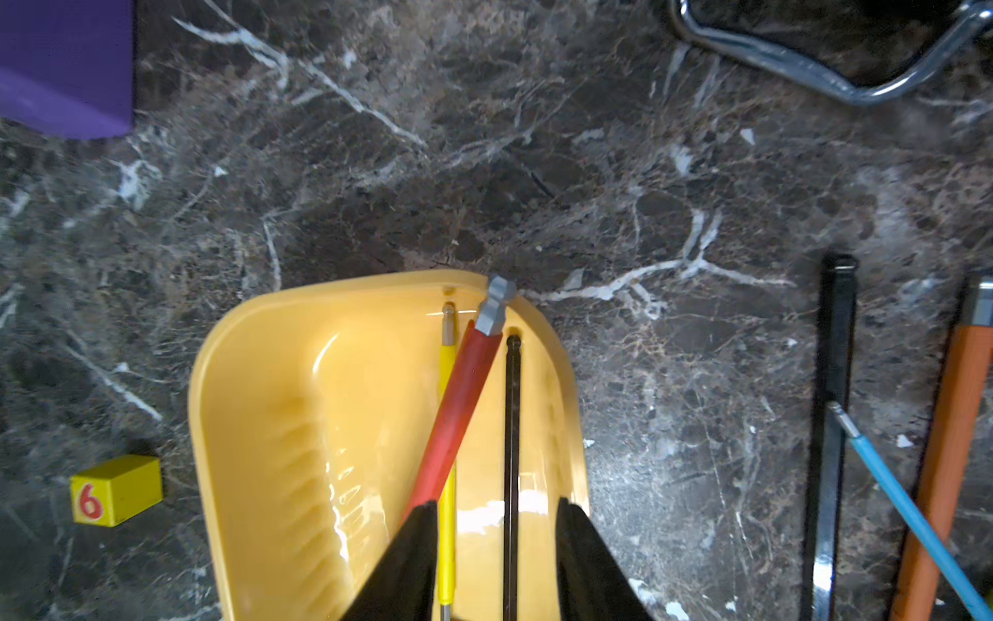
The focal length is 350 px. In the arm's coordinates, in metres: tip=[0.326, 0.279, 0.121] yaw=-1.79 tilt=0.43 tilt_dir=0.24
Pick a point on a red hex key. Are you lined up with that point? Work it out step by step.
Red hex key: at (456, 410)
Where the gripper would land: (530, 398)
Gap right in the picture ≈ -0.023 m
Gap up in the picture ≈ 0.012 m, after correcting for the viewing angle (in raw pixels, the point is below the landing spot)
Picture right, in the arm's axes = (cos(yaw), sin(yaw)) = (cos(-1.79), sin(-1.79)) = (-0.217, -0.976)
Picture up, in the arm's axes = (-sin(yaw), cos(yaw)) = (0.976, -0.217)
Move = gap right * picture right + gap up * picture up = -0.023 * (-0.217, -0.976) + 0.012 * (0.976, -0.217) = (0.017, 0.020) m
New position = tip + move = (0.326, 0.279) + (0.017, 0.020) = (0.343, 0.299) m
Length of the move = sqrt(0.017^2 + 0.020^2) = 0.026 m
Lined up (within 0.02 m)? 0.026 >= 0.02, so no
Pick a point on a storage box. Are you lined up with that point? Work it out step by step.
Storage box: at (257, 430)
Where the gripper would land: (530, 398)
Gap right in the picture ≈ -0.135 m
Gap up in the picture ≈ -0.012 m
Picture right, in the arm's axes = (cos(yaw), sin(yaw)) = (cos(-1.79), sin(-1.79)) = (-0.217, -0.976)
Picture up, in the arm's axes = (-sin(yaw), cos(yaw)) = (0.976, -0.217)
Move = gap right * picture right + gap up * picture up = -0.135 * (-0.217, -0.976) + (-0.012) * (0.976, -0.217) = (0.018, 0.134) m
New position = tip + move = (0.326, 0.279) + (0.018, 0.134) = (0.344, 0.413) m
Length of the move = sqrt(0.018^2 + 0.134^2) = 0.135 m
Lined up (within 0.02 m)? 0.135 >= 0.02, so no
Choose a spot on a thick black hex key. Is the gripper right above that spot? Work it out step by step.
Thick black hex key: at (836, 332)
Where the gripper would land: (530, 398)
Gap right in the picture ≈ 0.146 m
Gap up in the picture ≈ 0.038 m
Picture right, in the arm's axes = (cos(yaw), sin(yaw)) = (cos(-1.79), sin(-1.79)) = (-0.217, -0.976)
Picture up, in the arm's axes = (-sin(yaw), cos(yaw)) = (0.976, -0.217)
Move = gap right * picture right + gap up * picture up = 0.146 * (-0.217, -0.976) + 0.038 * (0.976, -0.217) = (0.005, -0.151) m
New position = tip + move = (0.326, 0.279) + (0.005, -0.151) = (0.331, 0.128) m
Length of the move = sqrt(0.005^2 + (-0.151)^2) = 0.151 m
Lined up (within 0.02 m)? 0.151 >= 0.02, so no
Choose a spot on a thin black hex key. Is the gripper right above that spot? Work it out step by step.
Thin black hex key: at (513, 420)
Where the gripper would land: (530, 398)
Gap right in the picture ≈ -0.009 m
Gap up in the picture ≈ -0.011 m
Picture right, in the arm's axes = (cos(yaw), sin(yaw)) = (cos(-1.79), sin(-1.79)) = (-0.217, -0.976)
Picture up, in the arm's axes = (-sin(yaw), cos(yaw)) = (0.976, -0.217)
Move = gap right * picture right + gap up * picture up = -0.009 * (-0.217, -0.976) + (-0.011) * (0.976, -0.217) = (-0.009, 0.011) m
New position = tip + move = (0.326, 0.279) + (-0.009, 0.011) = (0.317, 0.290) m
Length of the move = sqrt((-0.009)^2 + 0.011^2) = 0.014 m
Lined up (within 0.02 m)? 0.014 < 0.02, so yes
